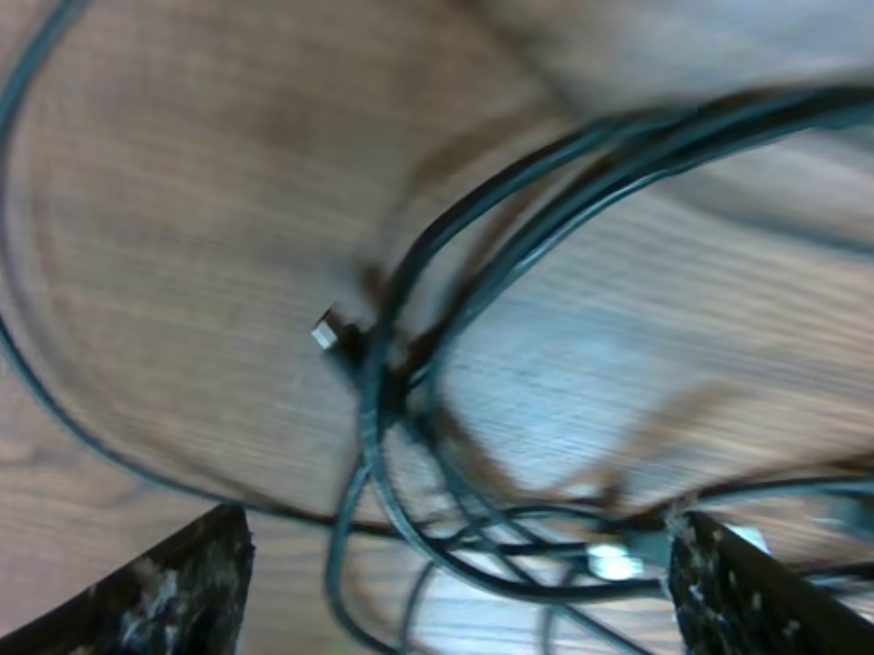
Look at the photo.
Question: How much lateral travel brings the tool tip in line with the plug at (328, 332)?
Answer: Something like 3.4 centimeters left.

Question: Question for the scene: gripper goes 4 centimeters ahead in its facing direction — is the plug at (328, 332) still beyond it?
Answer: yes

